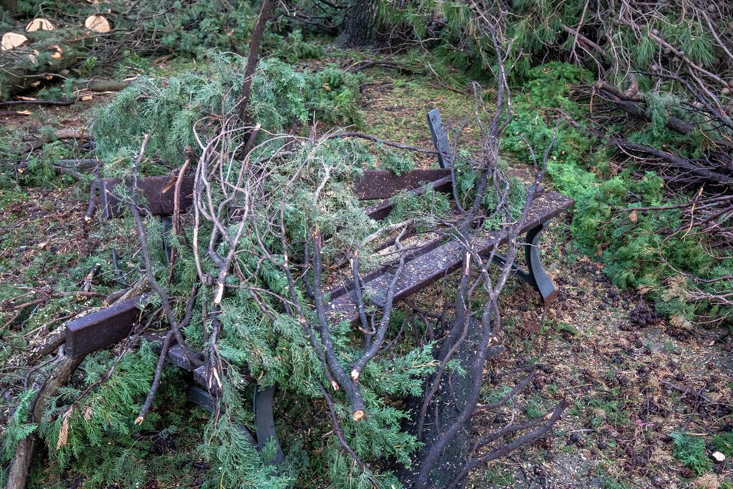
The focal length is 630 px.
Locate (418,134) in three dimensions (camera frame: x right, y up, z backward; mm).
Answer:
(444, 935, -5385)

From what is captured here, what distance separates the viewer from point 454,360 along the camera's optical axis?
255 cm

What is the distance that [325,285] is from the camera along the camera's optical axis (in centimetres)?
277

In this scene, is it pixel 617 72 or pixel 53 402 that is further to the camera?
pixel 617 72

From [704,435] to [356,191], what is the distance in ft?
6.79

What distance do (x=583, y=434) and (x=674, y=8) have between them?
409cm

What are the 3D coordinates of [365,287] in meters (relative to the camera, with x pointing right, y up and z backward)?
(0.00, -0.18, -2.68)

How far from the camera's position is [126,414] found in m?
2.40

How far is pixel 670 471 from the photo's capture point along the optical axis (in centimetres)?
273

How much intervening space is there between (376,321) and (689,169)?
9.42 ft

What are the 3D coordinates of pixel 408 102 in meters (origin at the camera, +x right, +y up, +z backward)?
(0.40, 1.37, -6.05)

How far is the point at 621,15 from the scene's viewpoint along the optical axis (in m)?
5.14

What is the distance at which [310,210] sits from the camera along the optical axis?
269 cm

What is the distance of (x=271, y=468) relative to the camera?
2128 mm

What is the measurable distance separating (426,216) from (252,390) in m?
1.25

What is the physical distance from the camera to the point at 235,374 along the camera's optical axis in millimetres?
2126

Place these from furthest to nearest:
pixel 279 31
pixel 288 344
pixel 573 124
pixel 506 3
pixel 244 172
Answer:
pixel 279 31, pixel 506 3, pixel 573 124, pixel 244 172, pixel 288 344

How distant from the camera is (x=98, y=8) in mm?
7117

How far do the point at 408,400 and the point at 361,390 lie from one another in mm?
501

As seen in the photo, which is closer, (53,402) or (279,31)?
(53,402)

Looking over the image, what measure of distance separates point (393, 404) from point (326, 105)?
288 cm

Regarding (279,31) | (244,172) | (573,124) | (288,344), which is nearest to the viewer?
(288,344)
